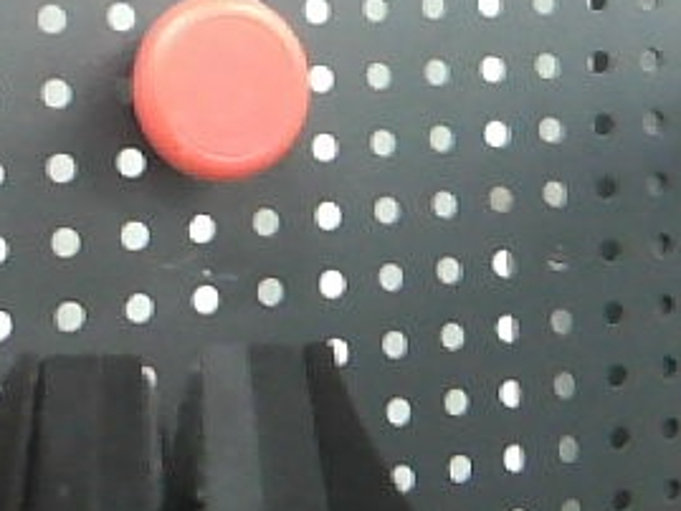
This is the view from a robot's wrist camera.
The round red push button near (224, 84) is at a depth of 24.8 cm.
The 3D distance between the round red push button near (224, 84) and the spot at (659, 413) comes to 16.2 cm.
By my estimate, the spot at (515, 3) is 30.7 cm from the camera.
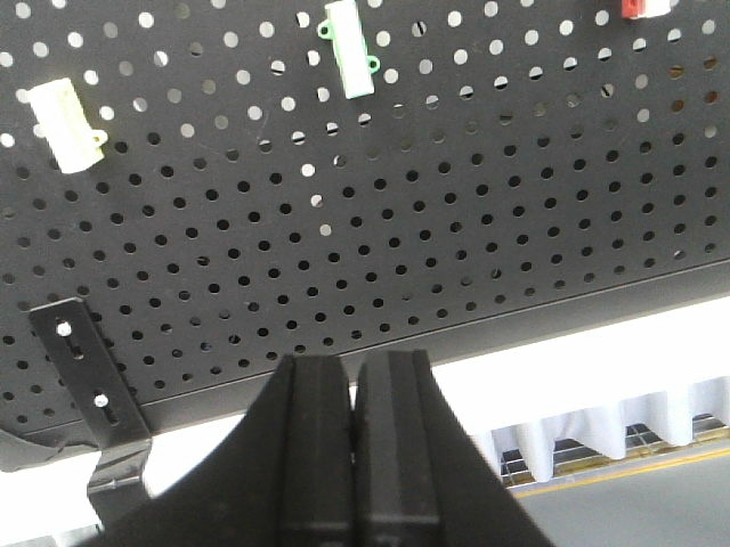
The cream block near (64, 127) is at a depth of 23.5 cm.
The 3D distance between the spot at (414, 276) and the cream block near (64, 127) comes to 17.5 cm.
By my estimate, the spot at (488, 204) is 28.0 cm from the camera.
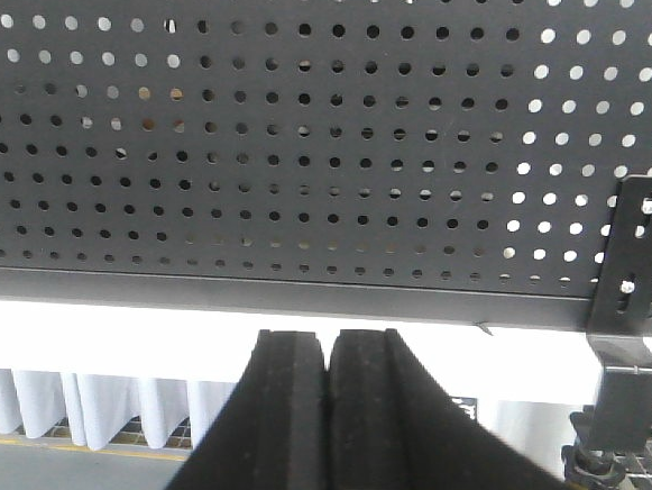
The spot at (64, 233) is at a depth of 31.8 cm.
The 3D distance between the spot at (104, 152) and the metal bracket near (633, 296) comes to 28.9 cm.
By my estimate, the metal bracket near (633, 296) is 29.8 cm from the camera.
